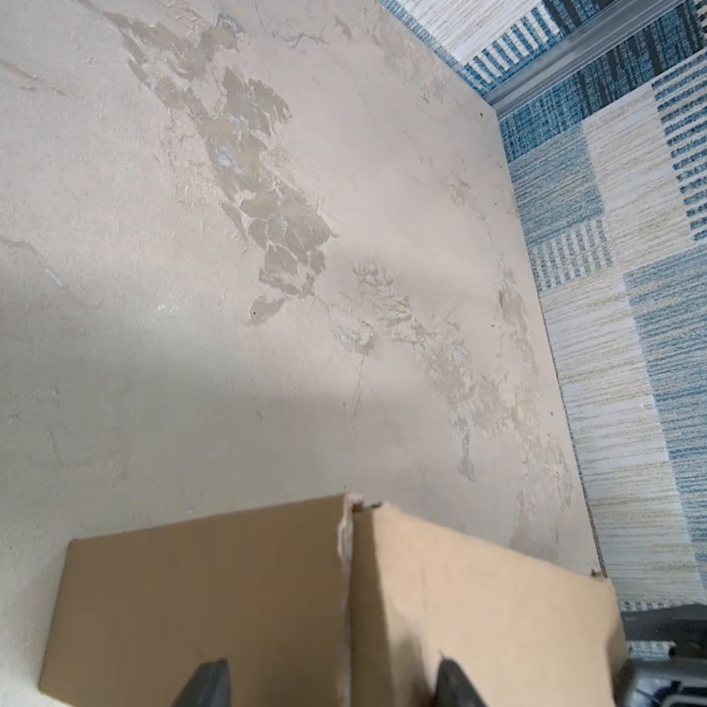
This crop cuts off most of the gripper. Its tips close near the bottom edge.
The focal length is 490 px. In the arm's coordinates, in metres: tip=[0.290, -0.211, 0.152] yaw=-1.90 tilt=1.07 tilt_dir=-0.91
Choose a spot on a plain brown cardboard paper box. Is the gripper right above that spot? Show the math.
Plain brown cardboard paper box: pixel (333, 592)
Spot straight below the gripper: (322, 691)
Offset right in the picture ≈ -0.004 m
Offset up in the picture ≈ 0.017 m
Picture right, in the arm's axes = (cos(yaw), sin(yaw)) = (cos(-1.90), sin(-1.90)) = (-0.323, -0.946)
Picture up, in the arm's axes = (-sin(yaw), cos(yaw)) = (0.946, -0.323)
Move = offset right · picture right + offset up · picture up = -0.004 · (-0.323, -0.946) + 0.017 · (0.946, -0.323) = (0.017, -0.002) m
Goal = tip + move = (0.290, -0.211) + (0.017, -0.002) = (0.307, -0.213) m
Length of the move = √(0.017² + (-0.002)²) = 0.017 m
Lined up (within 0.02 m)? 0.017 < 0.02, so yes
